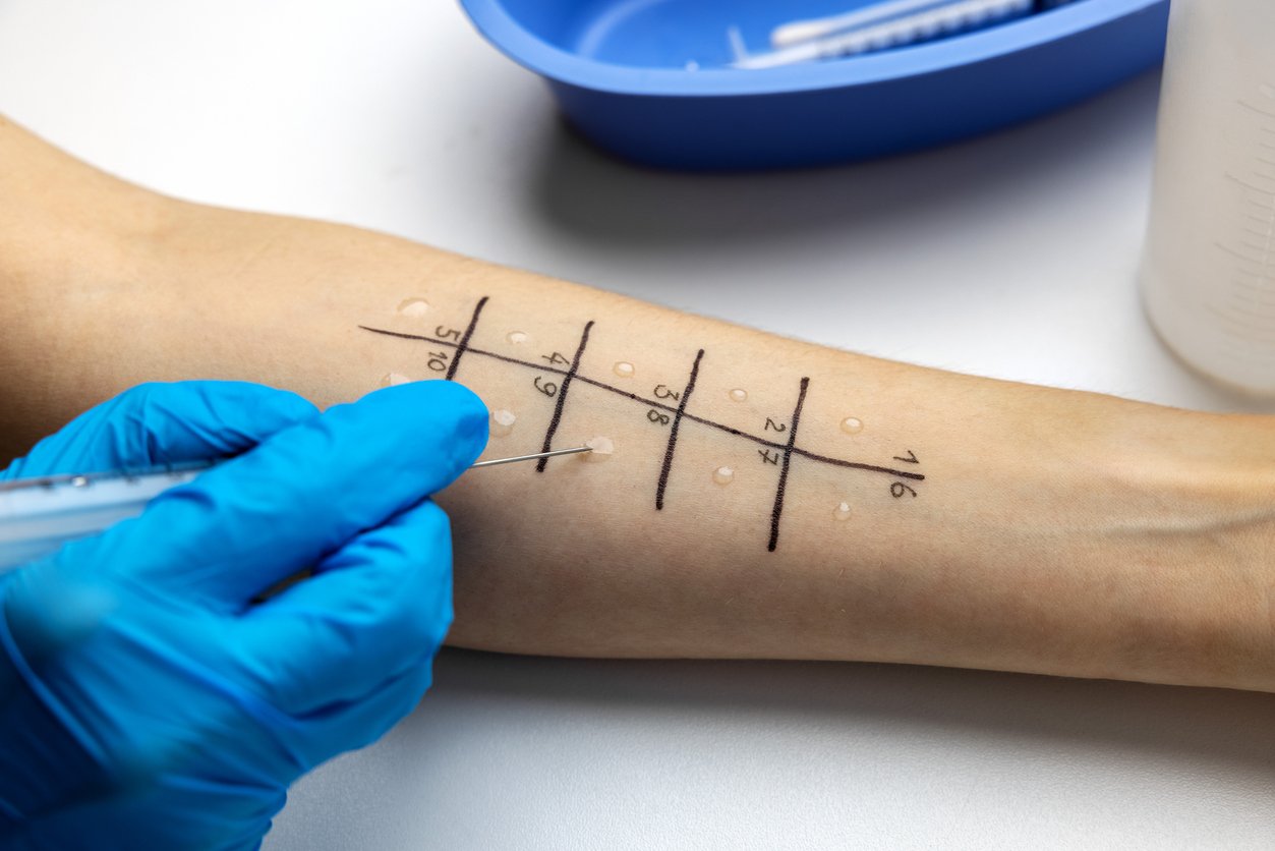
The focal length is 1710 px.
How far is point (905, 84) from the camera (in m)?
0.422
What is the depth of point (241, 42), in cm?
53.0
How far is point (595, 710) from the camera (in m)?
0.402
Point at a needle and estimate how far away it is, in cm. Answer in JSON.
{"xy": [532, 457], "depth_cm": 38.5}
